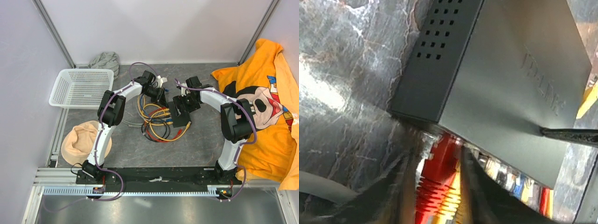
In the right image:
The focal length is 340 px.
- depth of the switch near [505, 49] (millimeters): 148
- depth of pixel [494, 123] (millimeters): 153
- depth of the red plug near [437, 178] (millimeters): 144
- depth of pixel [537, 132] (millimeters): 198
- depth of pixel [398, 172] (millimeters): 110
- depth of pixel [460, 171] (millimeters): 120
